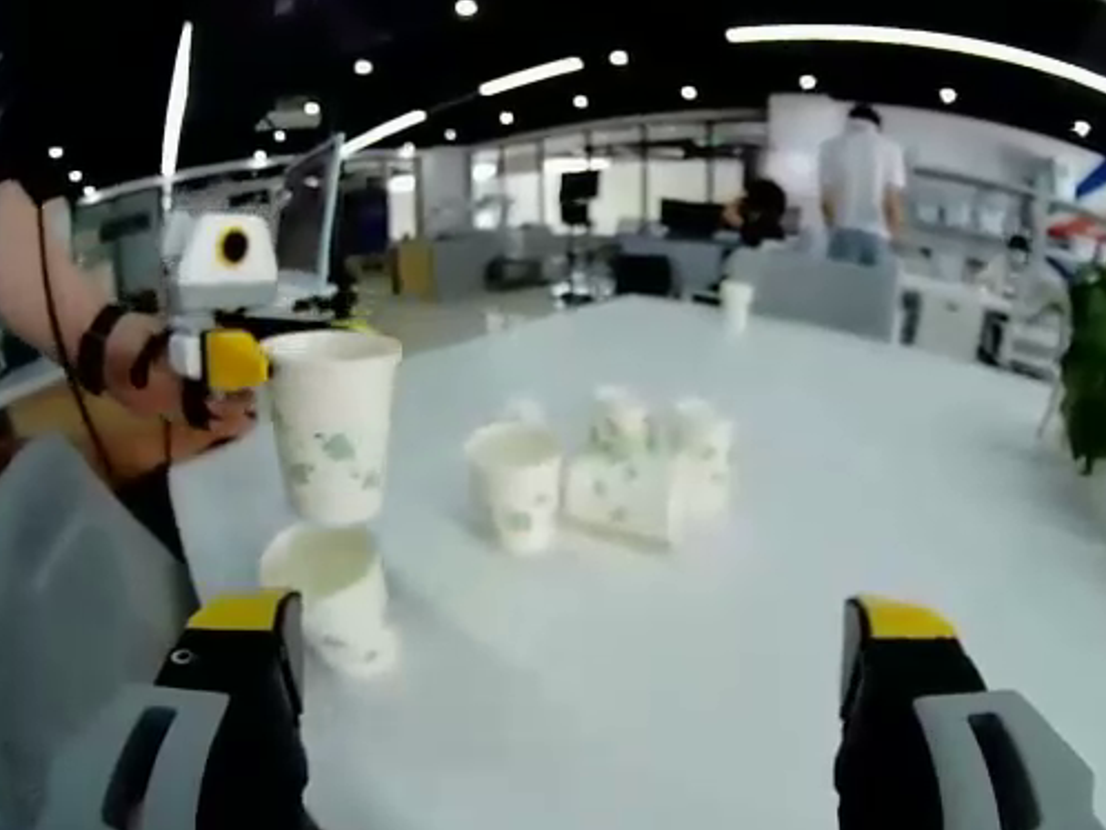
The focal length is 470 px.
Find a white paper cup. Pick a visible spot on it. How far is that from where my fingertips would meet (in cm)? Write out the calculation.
Where the fingertips would meet: pixel (606, 585), depth ≈ 12.8 cm
White paper cup: pixel (516, 458), depth ≈ 33.5 cm
Forward = object depth - fingertip depth = 33.5 - 12.8 = 20.7 cm
Right of the fingertips ≈ -4.7 cm
Down from the fingertips ≈ -0.9 cm
Distance = √(forward² + right² + down²) = √(20.7² + (-4.7)² + (-0.9)²) = 21.2 cm
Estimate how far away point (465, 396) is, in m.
0.636
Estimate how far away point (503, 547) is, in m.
0.345
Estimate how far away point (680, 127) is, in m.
5.201
